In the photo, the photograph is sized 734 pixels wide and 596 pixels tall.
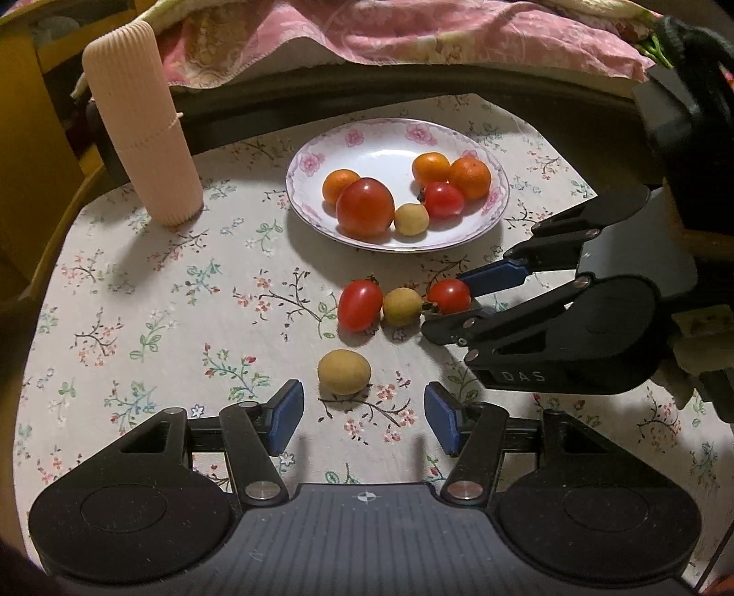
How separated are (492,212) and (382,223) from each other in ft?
0.278

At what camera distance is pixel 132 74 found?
0.151 m

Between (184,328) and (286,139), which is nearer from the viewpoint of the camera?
(184,328)

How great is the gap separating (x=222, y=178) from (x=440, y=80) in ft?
0.852

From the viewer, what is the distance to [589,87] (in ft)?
1.113

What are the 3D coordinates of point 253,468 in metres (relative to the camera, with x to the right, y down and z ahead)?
(-0.024, 0.035, 0.066)

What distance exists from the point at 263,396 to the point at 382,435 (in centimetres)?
7.5

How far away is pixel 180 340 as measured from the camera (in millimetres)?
214

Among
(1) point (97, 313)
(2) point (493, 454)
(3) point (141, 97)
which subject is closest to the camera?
(2) point (493, 454)

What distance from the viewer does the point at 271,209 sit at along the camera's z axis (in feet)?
0.933

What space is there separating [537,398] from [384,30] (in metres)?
0.350

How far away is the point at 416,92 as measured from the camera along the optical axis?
0.312m

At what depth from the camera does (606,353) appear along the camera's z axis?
0.291 ft

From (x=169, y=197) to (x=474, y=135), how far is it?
0.326m

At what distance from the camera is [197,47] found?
0.225 m

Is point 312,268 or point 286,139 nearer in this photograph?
point 312,268

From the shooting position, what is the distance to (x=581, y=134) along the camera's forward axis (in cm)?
40.3

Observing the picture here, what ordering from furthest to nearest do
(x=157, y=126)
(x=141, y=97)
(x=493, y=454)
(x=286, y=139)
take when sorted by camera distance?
(x=286, y=139), (x=157, y=126), (x=141, y=97), (x=493, y=454)

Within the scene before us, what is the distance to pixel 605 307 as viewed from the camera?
4.03 inches

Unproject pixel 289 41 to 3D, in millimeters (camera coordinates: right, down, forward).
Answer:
(-69, -244, 235)

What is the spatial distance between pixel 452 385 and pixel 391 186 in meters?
0.179

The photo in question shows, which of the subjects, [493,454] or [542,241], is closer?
[493,454]

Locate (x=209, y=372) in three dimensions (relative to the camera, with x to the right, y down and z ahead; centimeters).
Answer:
(-10.1, 4.1, 20.3)
